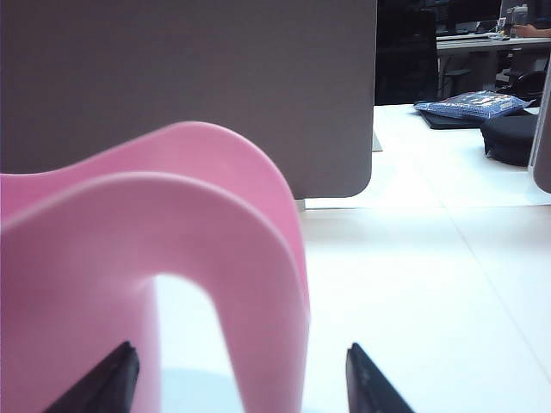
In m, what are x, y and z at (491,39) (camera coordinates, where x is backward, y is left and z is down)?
(-3.262, -1.749, -1.380)

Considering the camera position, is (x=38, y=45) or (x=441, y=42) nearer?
(x=38, y=45)

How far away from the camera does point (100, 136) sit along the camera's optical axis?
53.5cm

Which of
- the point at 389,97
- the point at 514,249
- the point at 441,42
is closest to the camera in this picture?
the point at 514,249

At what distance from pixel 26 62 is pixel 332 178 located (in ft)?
1.385

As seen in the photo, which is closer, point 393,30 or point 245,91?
point 245,91

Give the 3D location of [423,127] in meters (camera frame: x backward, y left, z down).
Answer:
(-0.933, -0.339, -0.184)

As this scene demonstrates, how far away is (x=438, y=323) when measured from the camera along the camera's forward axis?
1.114 feet

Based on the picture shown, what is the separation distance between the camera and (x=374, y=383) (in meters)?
0.084

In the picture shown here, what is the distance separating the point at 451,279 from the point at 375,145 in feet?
1.546

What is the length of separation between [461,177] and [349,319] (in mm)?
394

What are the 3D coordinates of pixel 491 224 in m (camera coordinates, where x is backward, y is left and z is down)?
(-0.492, -0.263, 0.024)

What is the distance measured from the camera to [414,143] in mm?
827

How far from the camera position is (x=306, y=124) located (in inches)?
19.74

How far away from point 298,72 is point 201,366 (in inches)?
13.43

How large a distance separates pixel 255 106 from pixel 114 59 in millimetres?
182

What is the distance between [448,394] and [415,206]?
0.315 m

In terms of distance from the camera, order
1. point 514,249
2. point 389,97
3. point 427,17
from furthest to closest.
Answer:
point 389,97, point 427,17, point 514,249

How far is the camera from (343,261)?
437mm

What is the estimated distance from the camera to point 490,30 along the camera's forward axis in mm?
3348

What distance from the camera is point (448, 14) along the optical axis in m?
3.322

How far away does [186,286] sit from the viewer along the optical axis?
41.4 cm
